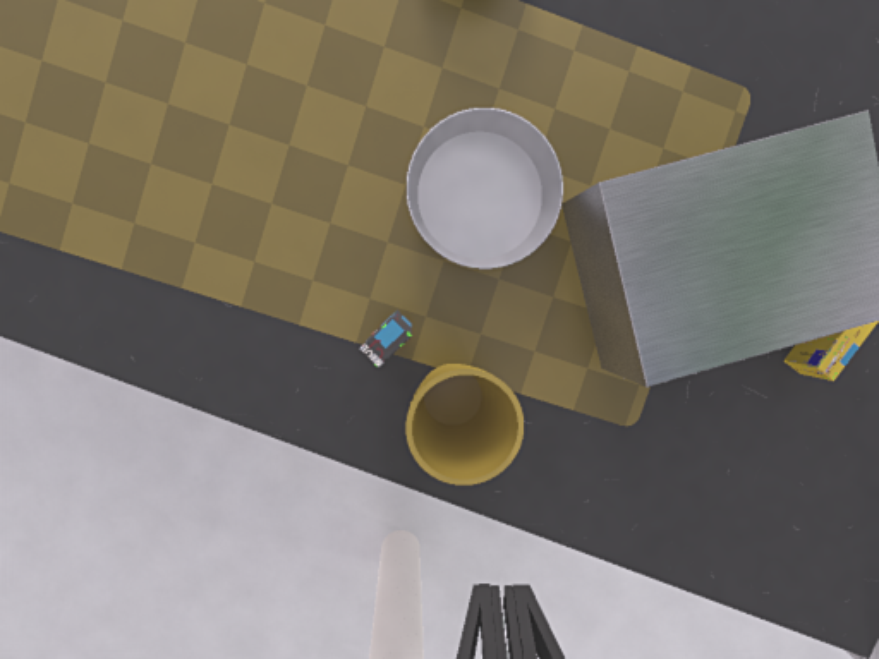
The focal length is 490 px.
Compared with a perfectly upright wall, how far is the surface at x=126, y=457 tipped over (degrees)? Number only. 90
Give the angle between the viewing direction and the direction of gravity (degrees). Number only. 6
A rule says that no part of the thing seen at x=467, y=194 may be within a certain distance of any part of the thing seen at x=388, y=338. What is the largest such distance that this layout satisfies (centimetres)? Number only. 5.5
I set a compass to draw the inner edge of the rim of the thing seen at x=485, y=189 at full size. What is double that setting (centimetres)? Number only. 11.8
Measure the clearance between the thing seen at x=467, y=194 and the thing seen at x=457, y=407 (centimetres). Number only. 7.5
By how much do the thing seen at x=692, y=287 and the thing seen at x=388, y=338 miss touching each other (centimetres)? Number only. 14.7
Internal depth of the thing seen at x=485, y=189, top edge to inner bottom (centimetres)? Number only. 2.7
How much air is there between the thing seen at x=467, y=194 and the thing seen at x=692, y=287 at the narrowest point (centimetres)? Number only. 0.9
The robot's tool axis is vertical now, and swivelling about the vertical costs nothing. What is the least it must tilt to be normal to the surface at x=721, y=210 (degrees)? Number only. 0
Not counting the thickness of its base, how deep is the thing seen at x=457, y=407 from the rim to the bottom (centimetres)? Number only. 9.3
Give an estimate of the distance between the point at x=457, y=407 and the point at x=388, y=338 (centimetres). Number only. 13.7
